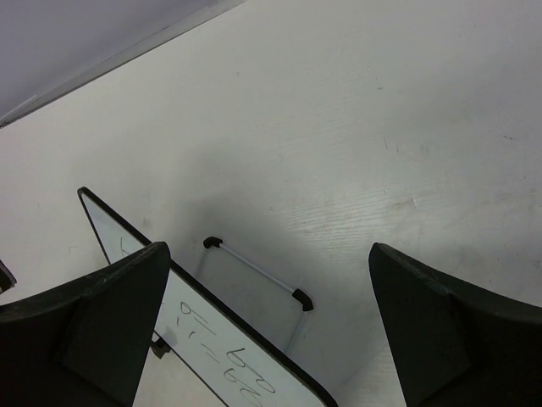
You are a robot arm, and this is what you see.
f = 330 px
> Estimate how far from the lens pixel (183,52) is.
Approx. 46.4 cm
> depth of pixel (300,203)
Approx. 36.2 cm
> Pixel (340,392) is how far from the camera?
Approx. 32.7 cm
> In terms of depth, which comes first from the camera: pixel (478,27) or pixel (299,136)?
Pixel (478,27)
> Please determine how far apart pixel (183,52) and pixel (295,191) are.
Approx. 26.6 cm
